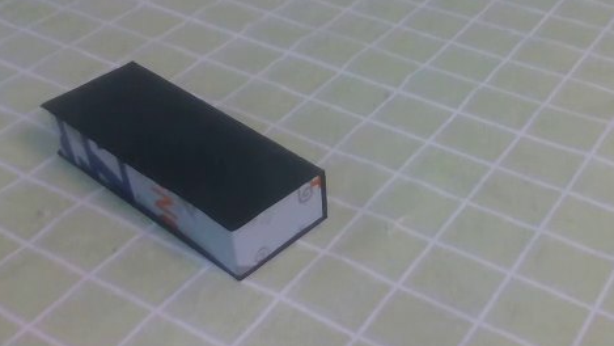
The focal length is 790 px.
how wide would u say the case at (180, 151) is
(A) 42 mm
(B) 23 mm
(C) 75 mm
C
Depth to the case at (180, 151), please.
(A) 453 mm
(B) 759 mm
A
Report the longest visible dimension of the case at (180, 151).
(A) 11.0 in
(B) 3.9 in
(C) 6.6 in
C
